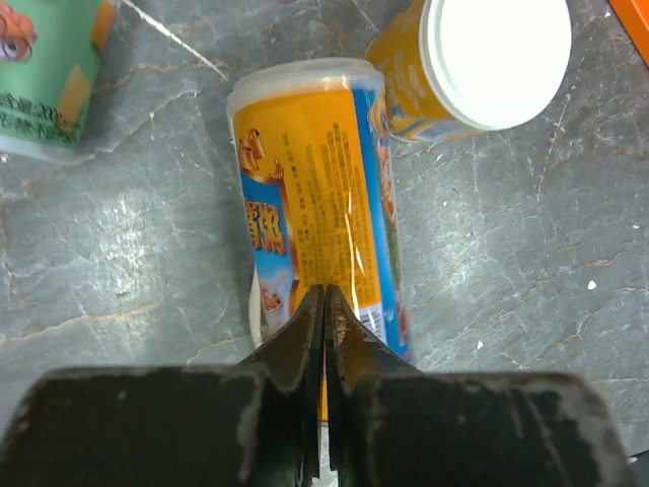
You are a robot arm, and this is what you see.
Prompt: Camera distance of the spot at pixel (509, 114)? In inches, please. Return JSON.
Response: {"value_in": 6.1}

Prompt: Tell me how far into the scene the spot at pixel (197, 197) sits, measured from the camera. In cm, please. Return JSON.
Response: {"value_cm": 19.4}

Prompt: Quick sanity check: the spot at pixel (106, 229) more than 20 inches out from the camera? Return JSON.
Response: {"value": false}

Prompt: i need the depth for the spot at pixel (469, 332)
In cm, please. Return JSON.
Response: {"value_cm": 25.2}

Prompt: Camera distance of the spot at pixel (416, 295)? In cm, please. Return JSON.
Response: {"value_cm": 23.7}

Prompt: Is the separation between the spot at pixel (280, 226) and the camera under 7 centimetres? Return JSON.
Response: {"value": false}

